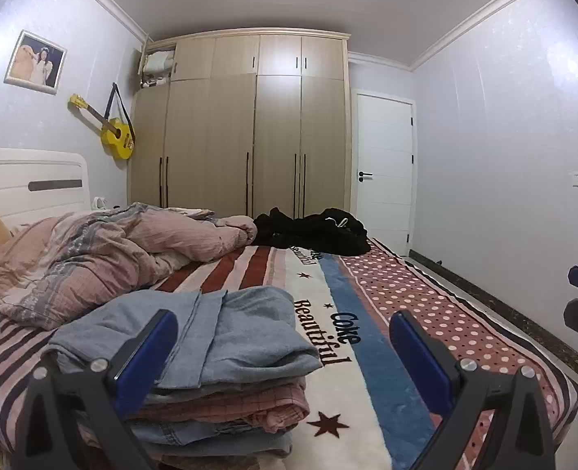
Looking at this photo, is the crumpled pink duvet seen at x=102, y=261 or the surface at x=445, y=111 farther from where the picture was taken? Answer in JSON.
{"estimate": "surface at x=445, y=111"}
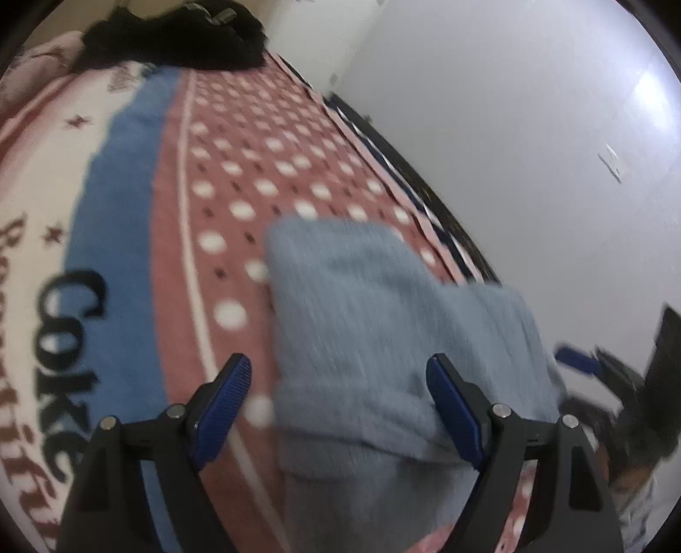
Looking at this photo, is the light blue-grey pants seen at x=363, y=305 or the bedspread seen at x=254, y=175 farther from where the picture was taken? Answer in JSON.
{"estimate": "bedspread"}
